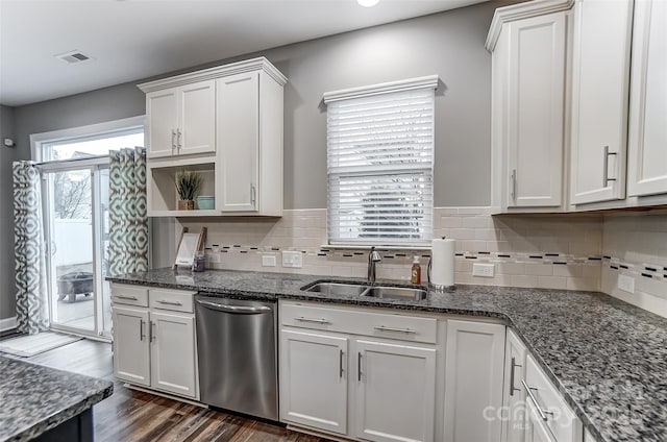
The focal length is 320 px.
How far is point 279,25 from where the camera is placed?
249 cm

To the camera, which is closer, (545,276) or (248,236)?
(545,276)

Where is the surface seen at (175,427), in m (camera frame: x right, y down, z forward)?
(-1.05, 1.38, 2.10)

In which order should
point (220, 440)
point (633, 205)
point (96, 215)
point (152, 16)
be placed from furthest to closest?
point (96, 215) > point (152, 16) > point (220, 440) > point (633, 205)

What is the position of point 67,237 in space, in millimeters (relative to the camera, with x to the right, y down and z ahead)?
(-3342, 203, 3955)

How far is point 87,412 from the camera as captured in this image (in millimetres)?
814

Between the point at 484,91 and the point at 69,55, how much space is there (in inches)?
143

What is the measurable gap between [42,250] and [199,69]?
3112 millimetres

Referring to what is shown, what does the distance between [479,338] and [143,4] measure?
3.08m

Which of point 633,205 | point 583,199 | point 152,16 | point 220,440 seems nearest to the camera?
point 633,205

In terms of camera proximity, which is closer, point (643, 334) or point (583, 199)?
point (643, 334)

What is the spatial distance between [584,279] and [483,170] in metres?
0.95

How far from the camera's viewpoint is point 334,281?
245cm

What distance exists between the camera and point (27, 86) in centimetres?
352

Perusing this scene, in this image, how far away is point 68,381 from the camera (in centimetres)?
87

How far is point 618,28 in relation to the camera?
1.33 meters

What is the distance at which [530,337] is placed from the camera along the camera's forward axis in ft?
4.14

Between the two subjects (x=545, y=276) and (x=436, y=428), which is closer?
(x=436, y=428)

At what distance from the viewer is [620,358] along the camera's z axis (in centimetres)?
106

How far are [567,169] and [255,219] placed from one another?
91.3 inches

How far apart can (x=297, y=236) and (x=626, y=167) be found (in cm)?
213

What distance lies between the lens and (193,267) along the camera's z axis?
2.85 metres

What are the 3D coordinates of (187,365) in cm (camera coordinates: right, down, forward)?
(-107, 105, 230)
